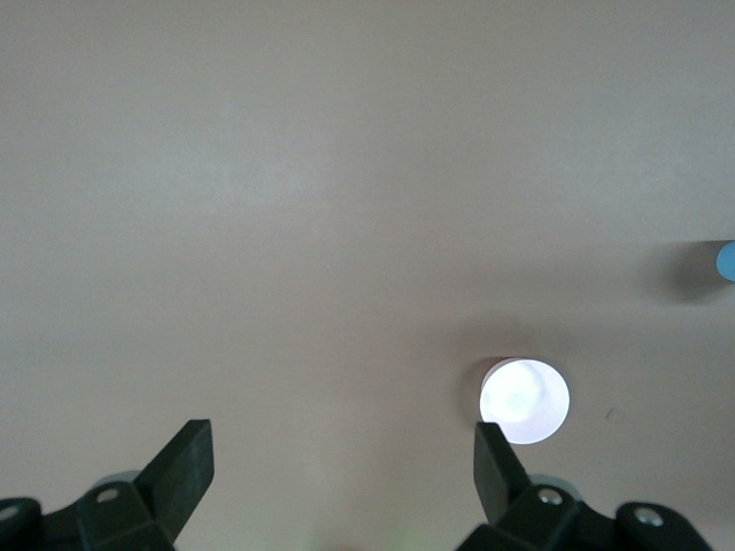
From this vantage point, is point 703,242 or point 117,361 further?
point 117,361

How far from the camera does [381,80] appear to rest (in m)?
0.577

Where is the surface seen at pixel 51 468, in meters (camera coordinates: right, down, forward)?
(-0.488, 0.288, 0.673)

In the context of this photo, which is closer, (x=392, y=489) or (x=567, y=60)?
(x=567, y=60)

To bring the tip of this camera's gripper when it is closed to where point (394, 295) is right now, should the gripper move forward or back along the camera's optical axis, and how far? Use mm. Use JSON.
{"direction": "forward", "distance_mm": 454}

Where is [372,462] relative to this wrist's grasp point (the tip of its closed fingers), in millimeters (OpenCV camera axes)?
(13, 206, 490)

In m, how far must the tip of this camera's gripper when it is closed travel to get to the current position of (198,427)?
0.052

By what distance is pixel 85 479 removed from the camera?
67.4cm

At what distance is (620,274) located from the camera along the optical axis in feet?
1.978

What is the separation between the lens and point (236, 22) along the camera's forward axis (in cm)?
57.2

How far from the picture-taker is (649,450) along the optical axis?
25.15 inches

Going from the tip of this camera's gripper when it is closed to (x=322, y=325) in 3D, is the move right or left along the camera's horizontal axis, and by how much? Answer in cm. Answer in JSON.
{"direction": "left", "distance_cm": 5.8}

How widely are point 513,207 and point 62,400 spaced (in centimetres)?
70.9

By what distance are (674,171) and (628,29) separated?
7.52 inches

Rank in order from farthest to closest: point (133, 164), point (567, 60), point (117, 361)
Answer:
point (117, 361) > point (133, 164) > point (567, 60)

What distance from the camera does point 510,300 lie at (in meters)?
0.614

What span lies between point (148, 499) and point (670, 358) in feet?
2.280

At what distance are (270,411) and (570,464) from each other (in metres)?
0.445

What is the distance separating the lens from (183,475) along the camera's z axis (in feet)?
0.427

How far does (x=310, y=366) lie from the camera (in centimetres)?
63.6

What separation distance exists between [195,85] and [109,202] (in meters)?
0.200

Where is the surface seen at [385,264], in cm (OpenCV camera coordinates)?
(1.9, -2.2, 61.2)

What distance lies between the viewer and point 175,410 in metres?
0.653

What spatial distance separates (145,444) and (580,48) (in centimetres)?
82.0

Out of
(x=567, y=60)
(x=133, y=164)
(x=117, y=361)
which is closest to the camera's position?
(x=567, y=60)

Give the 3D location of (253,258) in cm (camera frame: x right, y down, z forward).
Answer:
(-16.3, -3.0, 61.6)

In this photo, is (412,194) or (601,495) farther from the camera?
(601,495)
